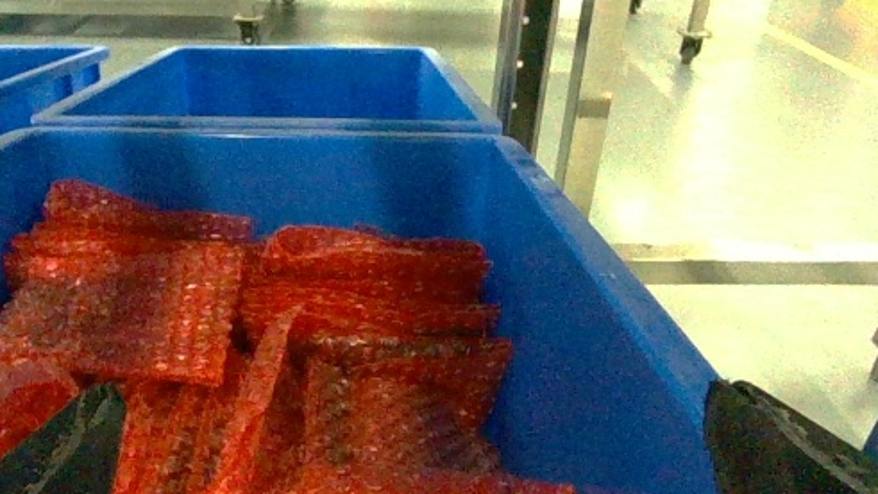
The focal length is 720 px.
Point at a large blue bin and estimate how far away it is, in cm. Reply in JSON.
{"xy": [242, 97], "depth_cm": 94.5}
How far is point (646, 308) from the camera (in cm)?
25.2
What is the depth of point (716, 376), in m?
0.209
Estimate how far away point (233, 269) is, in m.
0.422
